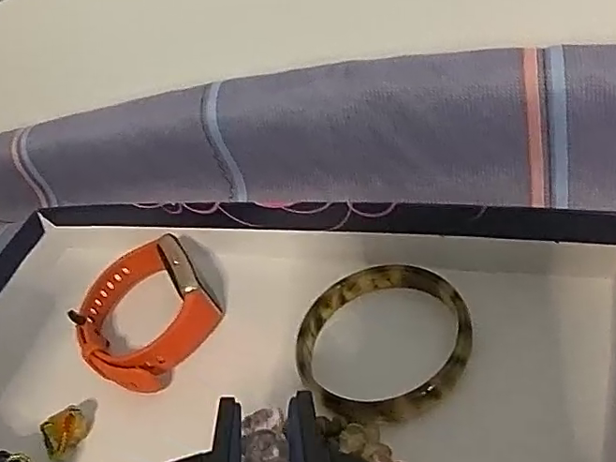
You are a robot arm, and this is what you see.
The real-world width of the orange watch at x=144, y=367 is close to 5.8 cm.
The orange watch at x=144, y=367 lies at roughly 21.3 cm from the camera.
